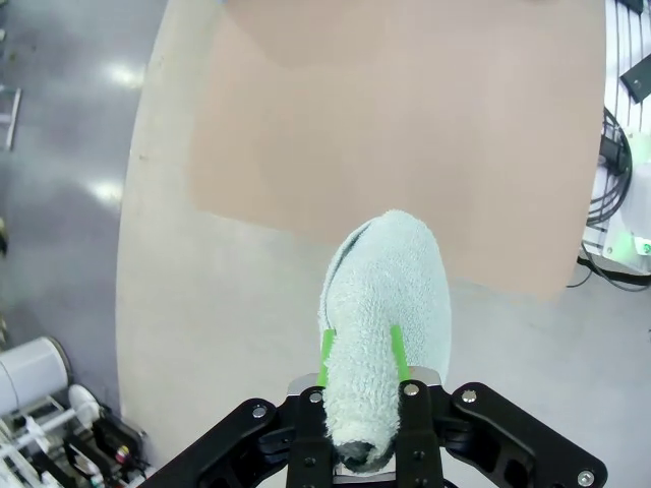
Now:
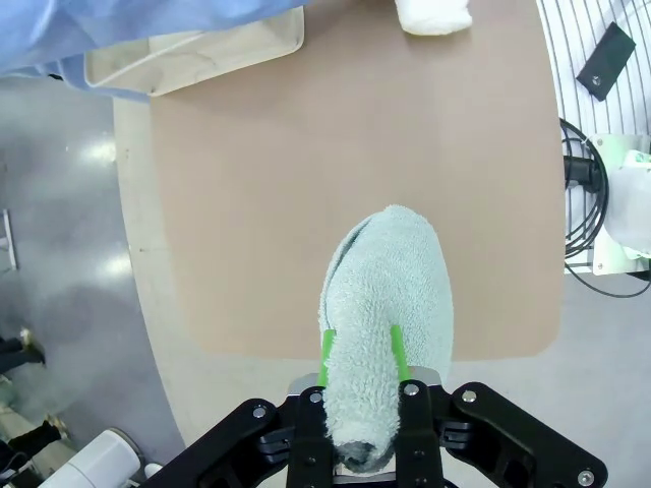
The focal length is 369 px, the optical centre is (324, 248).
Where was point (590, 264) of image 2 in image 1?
[600, 247]
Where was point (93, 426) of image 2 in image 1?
[31, 329]
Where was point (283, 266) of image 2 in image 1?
[316, 132]
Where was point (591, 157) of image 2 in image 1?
[621, 143]
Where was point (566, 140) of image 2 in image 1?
[604, 123]
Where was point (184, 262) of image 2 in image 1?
[212, 112]
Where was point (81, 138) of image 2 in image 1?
[120, 38]
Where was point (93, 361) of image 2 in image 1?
[53, 262]
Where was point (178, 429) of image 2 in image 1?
[116, 354]
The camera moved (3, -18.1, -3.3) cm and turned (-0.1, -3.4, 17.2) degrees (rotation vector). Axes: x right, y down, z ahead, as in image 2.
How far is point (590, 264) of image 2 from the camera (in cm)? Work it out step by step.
Same point in image 1: (600, 247)
Lens distortion: too large to triangulate
Estimated depth ≈ 51.1 cm
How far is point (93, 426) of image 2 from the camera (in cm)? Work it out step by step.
Same point in image 1: (31, 329)
Lens distortion: too large to triangulate
Estimated depth ≈ 234.1 cm
